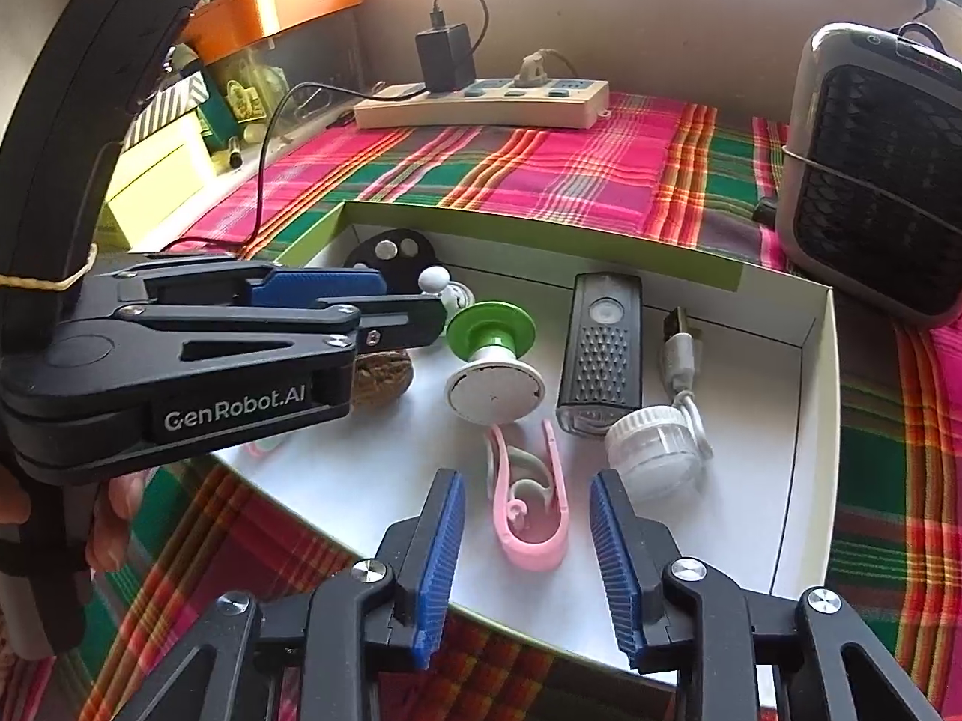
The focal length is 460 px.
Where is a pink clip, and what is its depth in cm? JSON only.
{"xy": [532, 539], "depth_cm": 12.8}
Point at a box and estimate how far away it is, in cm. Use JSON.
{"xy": [760, 519], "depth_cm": 13.0}
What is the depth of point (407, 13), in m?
0.459
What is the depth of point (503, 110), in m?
0.353
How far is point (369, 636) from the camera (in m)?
0.066
